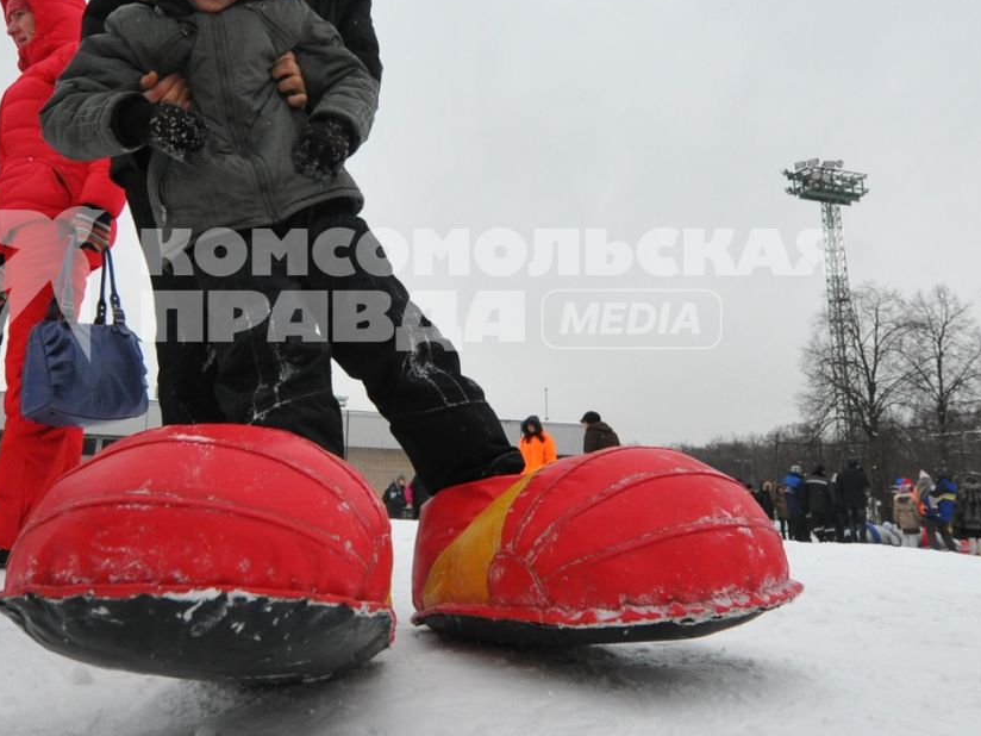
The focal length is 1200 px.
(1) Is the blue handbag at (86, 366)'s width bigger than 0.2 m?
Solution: Yes
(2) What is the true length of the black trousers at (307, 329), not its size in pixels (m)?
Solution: Approximately 0.74 m
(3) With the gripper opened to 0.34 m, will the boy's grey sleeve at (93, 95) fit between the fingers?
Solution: Yes
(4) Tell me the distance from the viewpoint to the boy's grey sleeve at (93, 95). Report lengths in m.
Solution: Approximately 2.15 m
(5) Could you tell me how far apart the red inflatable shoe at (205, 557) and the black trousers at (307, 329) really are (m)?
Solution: Approximately 0.70 m
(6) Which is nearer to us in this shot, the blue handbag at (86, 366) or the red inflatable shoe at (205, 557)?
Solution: The red inflatable shoe
